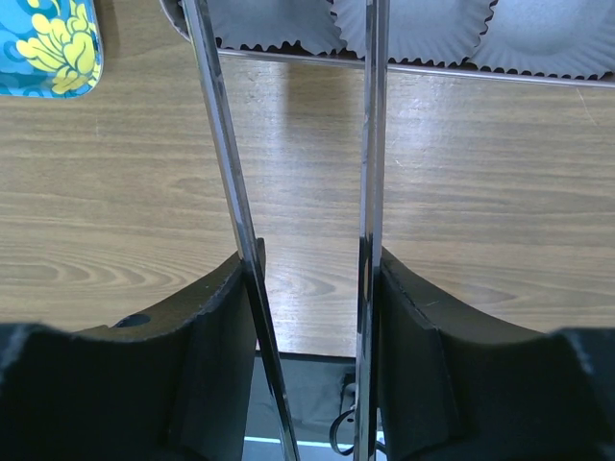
Question: The spot at pixel <439, 113> — depth? (in centimetres)
Answer: 19.6cm

Question: Guess how far the spot at pixel <23, 183> is from the lens. (in centimetres)
Answer: 23.3cm

Question: What distance is the spot at pixel <497, 231> from the camera at? (in centimetres)
Answer: 23.1cm

Question: The spot at pixel <167, 224> nearer to the lens than the spot at pixel <49, 60>?
Answer: no

